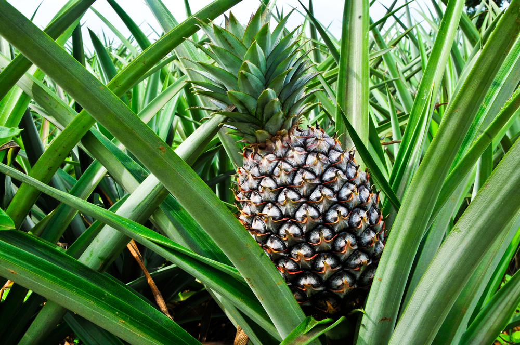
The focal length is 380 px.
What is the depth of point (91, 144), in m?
0.374
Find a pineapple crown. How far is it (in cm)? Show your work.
Location: (255, 76)
Edges: (229, 12), (279, 133)
Apparent size = √((279 − 229)² + (133 − 12)²) = 131 px
Physical size ≈ 12.5 cm
Depth = focal length × physical size / apparent size = 380 × 12.5 / 131 = 36.3 cm
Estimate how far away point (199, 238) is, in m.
0.357
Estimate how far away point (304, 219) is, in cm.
33.3
